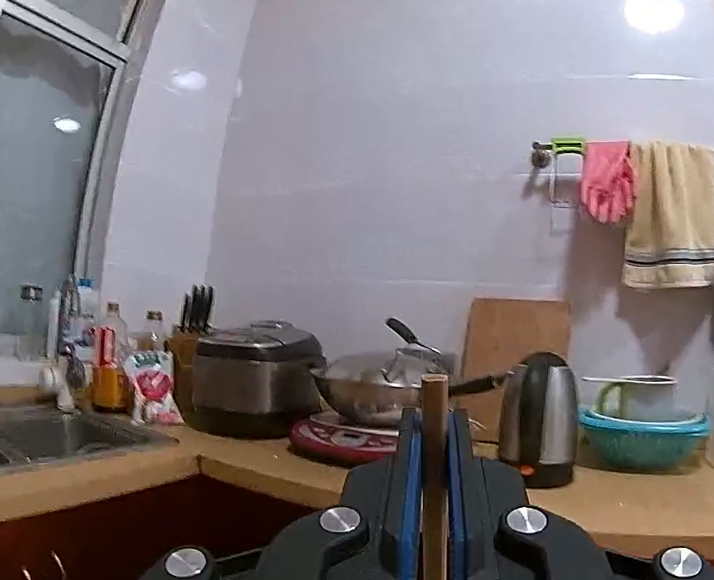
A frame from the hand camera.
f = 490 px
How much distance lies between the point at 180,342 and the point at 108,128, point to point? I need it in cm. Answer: 74.6 cm
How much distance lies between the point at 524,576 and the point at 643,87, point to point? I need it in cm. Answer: 138.5 cm
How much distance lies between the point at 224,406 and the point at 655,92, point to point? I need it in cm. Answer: 132.3 cm
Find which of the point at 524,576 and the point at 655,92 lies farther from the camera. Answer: the point at 655,92
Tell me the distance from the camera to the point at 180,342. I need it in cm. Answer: 124.6 cm
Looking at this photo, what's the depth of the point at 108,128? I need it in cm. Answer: 139.3 cm
